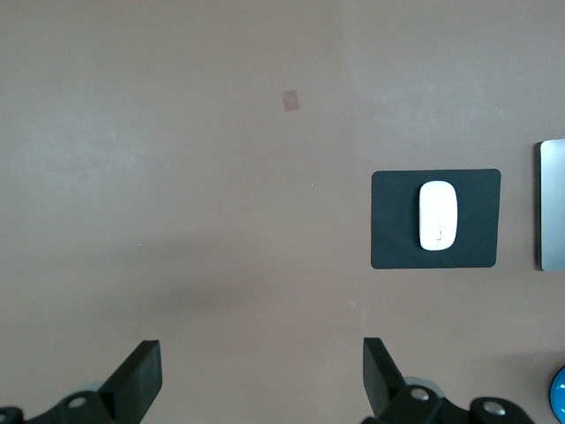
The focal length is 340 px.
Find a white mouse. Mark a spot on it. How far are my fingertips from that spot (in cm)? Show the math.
Where the fingertips would meet: pixel (263, 345), depth ≈ 16.4 cm
White mouse: pixel (438, 198), depth ≈ 53.6 cm
Forward = object depth - fingertip depth = 53.6 - 16.4 = 37.2 cm
Right of the fingertips ≈ 25.1 cm
Down from the fingertips ≈ -9.0 cm
Distance = sqrt(forward^2 + right^2 + down^2) = sqrt(37.2^2 + 25.1^2 + (-9.0)^2) = 45.8 cm
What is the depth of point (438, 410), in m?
0.097
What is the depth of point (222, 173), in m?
0.558
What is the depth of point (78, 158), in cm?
56.2
